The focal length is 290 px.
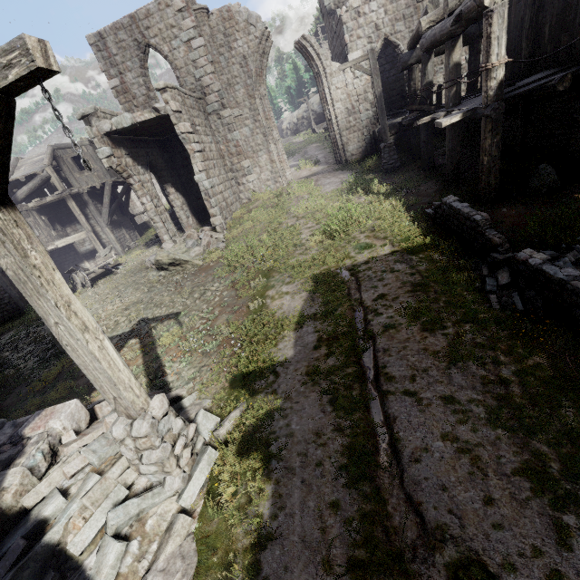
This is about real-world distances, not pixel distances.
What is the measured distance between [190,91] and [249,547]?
65.4 ft

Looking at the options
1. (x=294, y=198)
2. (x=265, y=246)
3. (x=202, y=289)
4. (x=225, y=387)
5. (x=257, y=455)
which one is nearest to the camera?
(x=257, y=455)

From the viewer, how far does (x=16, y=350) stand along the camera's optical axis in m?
11.4

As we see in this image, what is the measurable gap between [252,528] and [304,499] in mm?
614

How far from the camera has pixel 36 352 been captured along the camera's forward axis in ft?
33.7

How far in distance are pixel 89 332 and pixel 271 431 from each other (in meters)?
2.64

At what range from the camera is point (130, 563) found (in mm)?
3193

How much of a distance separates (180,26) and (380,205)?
14.8m

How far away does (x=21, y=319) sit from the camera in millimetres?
15961

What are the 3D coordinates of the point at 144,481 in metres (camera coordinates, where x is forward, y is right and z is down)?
(3.80, -1.91, 2.51)

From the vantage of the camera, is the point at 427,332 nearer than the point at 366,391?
No

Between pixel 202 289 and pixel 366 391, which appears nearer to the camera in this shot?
pixel 366 391

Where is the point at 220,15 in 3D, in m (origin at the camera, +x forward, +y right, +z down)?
(15.19, -3.63, -14.36)

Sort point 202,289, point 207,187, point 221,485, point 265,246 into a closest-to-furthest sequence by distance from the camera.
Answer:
1. point 221,485
2. point 202,289
3. point 265,246
4. point 207,187

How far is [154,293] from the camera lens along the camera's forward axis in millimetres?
10914

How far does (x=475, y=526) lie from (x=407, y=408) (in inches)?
51.3

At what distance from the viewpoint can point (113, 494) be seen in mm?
3559

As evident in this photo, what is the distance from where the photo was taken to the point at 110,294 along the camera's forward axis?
1288 centimetres

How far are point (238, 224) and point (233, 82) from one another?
28.1 feet

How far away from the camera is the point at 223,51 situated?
15820 mm

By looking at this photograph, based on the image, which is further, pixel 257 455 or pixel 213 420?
pixel 213 420

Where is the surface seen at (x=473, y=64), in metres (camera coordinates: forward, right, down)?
(11.81, 7.48, -9.17)

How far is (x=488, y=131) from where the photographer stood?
282 inches
